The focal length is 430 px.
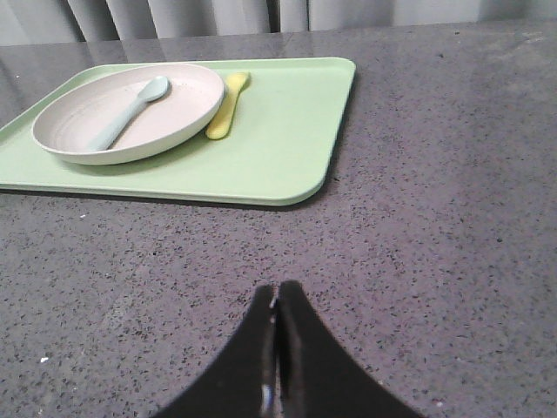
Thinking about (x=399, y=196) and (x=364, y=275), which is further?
(x=399, y=196)

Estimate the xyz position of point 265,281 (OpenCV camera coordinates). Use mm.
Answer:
(-7, 53, 276)

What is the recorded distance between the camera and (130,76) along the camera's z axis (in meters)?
0.531

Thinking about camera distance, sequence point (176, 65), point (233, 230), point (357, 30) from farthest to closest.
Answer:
point (357, 30) > point (176, 65) > point (233, 230)

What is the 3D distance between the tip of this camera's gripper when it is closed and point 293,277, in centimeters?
16.1

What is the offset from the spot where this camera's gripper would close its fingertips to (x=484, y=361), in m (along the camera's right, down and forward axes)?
(0.102, 0.050, 0.101)

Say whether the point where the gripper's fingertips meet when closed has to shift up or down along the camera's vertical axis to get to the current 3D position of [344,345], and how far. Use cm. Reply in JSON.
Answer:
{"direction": "down", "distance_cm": 4.8}

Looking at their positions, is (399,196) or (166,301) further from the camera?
(399,196)

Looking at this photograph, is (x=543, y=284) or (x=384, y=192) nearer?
(x=543, y=284)

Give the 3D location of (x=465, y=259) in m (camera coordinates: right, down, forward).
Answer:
(0.118, 0.037, 0.269)

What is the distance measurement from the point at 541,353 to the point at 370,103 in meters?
0.288

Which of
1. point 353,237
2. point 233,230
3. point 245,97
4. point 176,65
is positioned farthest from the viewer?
point 176,65

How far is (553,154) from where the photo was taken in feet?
1.108

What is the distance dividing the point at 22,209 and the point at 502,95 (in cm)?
45.6

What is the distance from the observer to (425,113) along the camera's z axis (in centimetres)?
41.3

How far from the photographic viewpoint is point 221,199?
335 millimetres

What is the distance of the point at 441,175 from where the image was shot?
0.336 metres

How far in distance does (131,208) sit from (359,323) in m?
0.210

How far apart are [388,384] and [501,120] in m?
0.275

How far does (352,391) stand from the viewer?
0.217 ft

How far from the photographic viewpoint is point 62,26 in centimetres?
75.9

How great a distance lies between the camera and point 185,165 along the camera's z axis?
39.3cm

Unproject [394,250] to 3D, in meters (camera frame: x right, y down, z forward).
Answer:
(0.078, 0.034, 0.282)

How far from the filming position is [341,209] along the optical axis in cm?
32.1

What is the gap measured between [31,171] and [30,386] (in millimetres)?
243

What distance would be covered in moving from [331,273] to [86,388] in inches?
6.07

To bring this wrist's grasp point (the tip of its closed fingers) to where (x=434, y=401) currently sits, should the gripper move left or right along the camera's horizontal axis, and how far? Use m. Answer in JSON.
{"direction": "right", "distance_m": 0.073}
